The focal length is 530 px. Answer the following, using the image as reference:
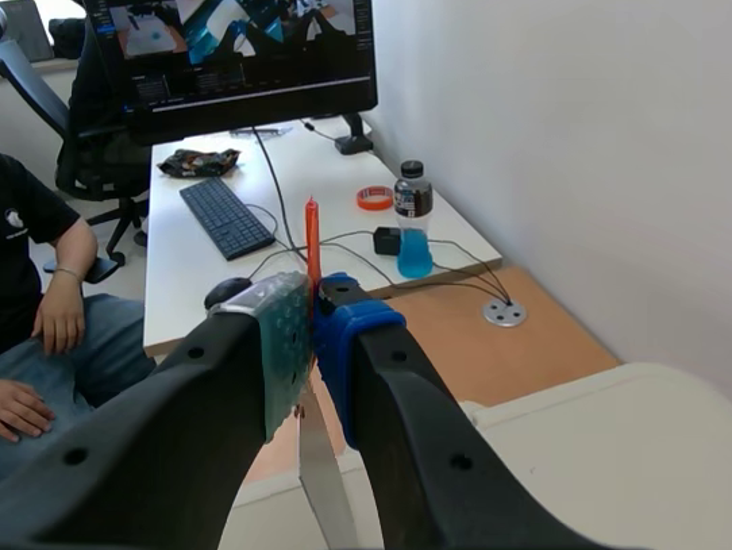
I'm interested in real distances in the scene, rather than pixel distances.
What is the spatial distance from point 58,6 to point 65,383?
2.73 meters

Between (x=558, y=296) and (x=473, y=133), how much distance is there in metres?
0.39

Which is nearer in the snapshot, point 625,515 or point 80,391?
point 625,515

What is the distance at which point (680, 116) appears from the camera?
2.071 feet

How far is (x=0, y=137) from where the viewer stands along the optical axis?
9.436 ft

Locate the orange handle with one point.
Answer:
(309, 231)

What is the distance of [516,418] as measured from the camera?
487 mm

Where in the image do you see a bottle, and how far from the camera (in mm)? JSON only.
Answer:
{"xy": [413, 226], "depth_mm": 1001}

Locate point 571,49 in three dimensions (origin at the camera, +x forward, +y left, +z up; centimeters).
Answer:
(77.6, -30.3, 33.2)

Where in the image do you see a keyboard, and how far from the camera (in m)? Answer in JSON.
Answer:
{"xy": [226, 218], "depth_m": 1.263}

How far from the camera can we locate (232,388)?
92 mm

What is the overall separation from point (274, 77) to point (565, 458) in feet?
3.58

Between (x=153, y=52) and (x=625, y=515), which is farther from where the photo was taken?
(x=153, y=52)

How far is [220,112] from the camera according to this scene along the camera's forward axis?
1.27 metres

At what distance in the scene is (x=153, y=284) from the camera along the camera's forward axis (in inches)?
42.48

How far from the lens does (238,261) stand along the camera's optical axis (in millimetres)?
1126

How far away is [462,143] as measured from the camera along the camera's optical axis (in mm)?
1167

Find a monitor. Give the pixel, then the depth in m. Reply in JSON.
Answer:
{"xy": [242, 35], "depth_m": 1.190}

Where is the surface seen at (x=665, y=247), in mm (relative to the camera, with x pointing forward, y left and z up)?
(702, -400, 36)

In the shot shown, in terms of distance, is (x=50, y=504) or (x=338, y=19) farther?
(x=338, y=19)

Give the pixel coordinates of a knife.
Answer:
(327,481)

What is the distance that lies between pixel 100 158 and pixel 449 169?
1833 millimetres
